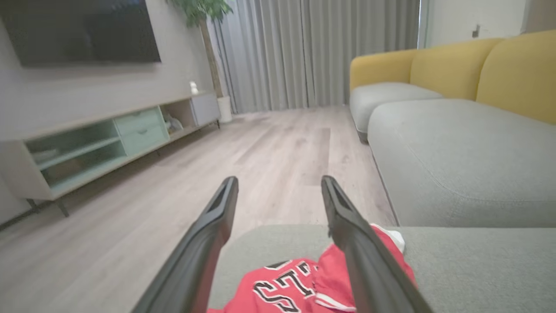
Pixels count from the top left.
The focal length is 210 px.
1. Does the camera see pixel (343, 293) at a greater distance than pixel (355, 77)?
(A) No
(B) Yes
A
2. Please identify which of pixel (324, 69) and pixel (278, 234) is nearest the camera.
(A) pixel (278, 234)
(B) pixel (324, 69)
A
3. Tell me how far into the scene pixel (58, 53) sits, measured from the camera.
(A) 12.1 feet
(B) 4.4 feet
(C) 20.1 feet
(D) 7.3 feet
B
